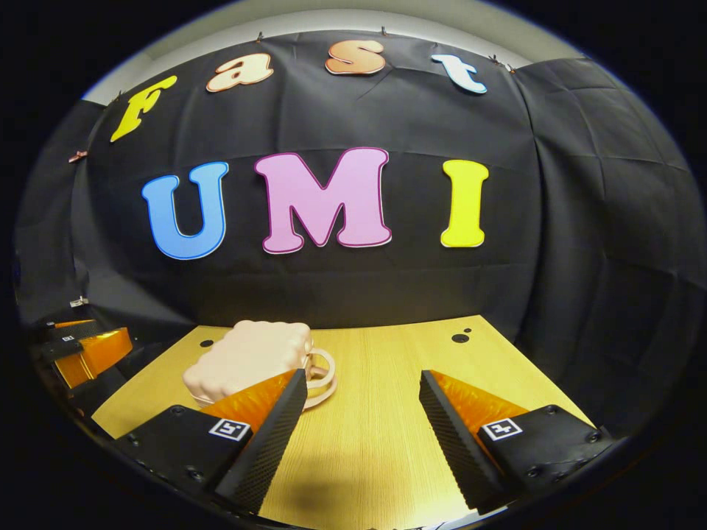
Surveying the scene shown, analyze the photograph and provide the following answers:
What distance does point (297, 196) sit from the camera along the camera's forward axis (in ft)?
1.948

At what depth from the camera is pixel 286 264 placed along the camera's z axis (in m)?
0.666

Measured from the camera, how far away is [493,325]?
0.819 metres

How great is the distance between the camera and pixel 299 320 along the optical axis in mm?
780

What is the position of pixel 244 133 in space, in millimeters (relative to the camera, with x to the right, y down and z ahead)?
(-309, -423, 519)

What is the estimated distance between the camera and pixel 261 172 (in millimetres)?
560

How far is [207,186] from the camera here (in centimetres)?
54.4

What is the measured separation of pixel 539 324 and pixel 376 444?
32.94 inches

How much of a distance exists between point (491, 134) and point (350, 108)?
482 millimetres

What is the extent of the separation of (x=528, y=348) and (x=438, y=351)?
21.48 inches

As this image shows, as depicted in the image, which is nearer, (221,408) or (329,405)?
(221,408)

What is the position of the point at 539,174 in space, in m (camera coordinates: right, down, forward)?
(0.719, -0.408, 0.643)

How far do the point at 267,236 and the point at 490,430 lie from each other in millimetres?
656

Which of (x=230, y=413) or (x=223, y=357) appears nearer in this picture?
(x=230, y=413)

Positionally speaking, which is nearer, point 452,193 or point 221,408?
point 221,408

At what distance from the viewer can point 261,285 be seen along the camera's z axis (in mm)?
692

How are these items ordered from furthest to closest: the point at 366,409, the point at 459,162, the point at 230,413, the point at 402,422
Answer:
the point at 459,162 > the point at 366,409 > the point at 402,422 > the point at 230,413

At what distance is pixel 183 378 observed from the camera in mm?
320

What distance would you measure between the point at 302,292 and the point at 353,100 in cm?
68.3

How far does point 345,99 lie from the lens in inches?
20.64

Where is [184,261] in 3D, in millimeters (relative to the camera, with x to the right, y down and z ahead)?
(-536, -17, 613)

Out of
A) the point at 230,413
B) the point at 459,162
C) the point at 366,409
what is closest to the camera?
the point at 230,413

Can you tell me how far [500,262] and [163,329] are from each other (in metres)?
1.354
